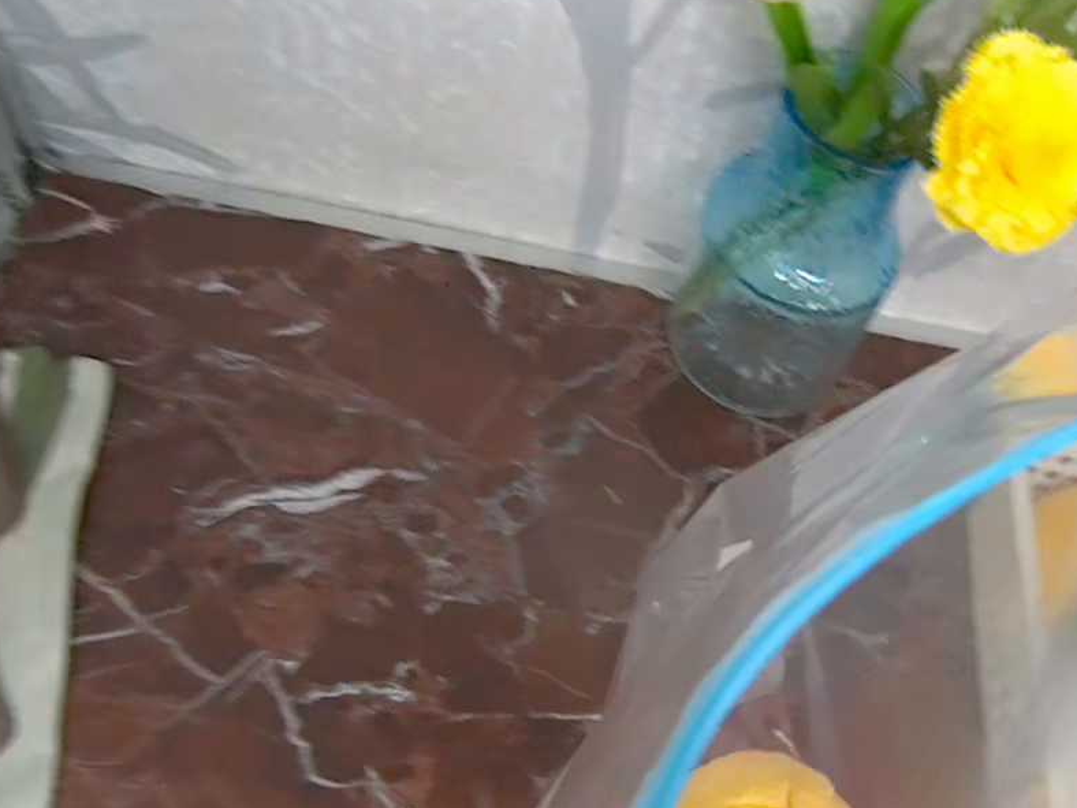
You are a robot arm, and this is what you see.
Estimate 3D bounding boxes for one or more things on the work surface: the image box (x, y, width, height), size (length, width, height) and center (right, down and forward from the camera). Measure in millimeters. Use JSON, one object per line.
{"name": "blue glass vase", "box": [667, 93, 247, 325], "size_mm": [114, 56, 174], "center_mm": [140, -59, 537]}

